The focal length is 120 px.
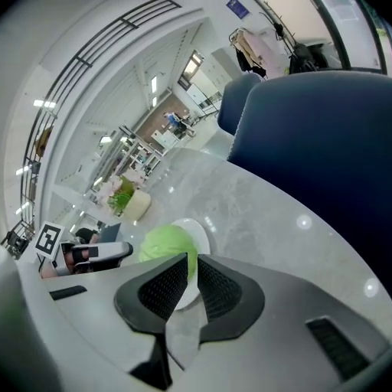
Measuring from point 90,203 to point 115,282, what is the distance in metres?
3.325

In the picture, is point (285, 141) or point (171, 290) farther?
point (285, 141)

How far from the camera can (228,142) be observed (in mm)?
2185

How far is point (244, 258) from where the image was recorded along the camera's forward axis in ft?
0.383

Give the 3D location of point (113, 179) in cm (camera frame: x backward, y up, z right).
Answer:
(-37.2, 6.2, -30.6)

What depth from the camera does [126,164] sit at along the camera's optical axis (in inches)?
92.24

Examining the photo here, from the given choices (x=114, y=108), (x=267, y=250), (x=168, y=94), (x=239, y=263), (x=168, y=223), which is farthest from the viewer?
(x=168, y=94)

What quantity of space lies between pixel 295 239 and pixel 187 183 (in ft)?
0.881

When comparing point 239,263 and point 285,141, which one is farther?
point 285,141

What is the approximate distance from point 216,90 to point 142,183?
4.813 meters

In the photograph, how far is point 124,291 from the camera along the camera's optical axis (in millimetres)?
45

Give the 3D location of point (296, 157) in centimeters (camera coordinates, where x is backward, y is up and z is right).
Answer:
(-12.1, 5.1, 13.3)

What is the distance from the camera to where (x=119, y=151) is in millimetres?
2335

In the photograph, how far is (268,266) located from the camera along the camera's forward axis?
9.4 cm

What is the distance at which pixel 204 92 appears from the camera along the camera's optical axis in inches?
148.18

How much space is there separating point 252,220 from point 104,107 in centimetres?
388.8

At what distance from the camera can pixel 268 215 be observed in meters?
0.125
